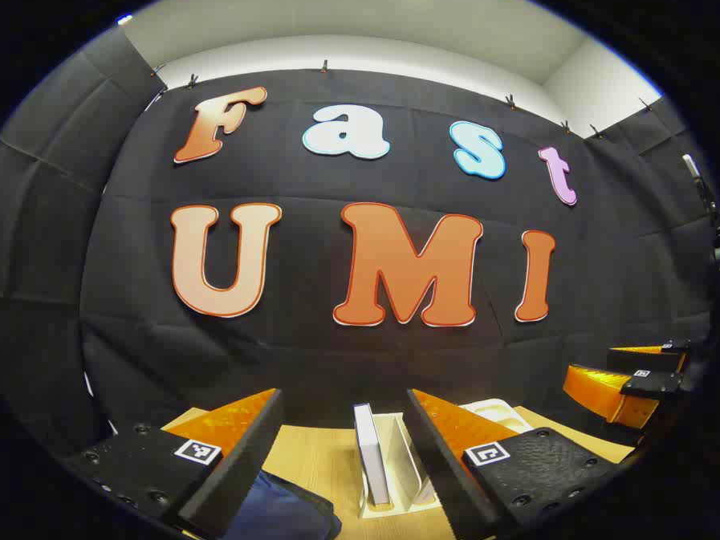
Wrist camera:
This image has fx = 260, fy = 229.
depth reading for the spot at (453, 414) ... 10.5 cm
distance between the spot at (402, 245) and the table at (311, 466) ... 67.3 cm
estimated depth of the table at (311, 466) ... 44.1 cm
depth to the spot at (453, 389) ... 63.7 cm
Euclidean distance the spot at (456, 385) to the spot at (453, 389) ... 1.7 cm
distance the spot at (492, 319) to the spot at (459, 251) ... 24.1 cm
the spot at (353, 356) depth from viewpoint ... 62.8 cm
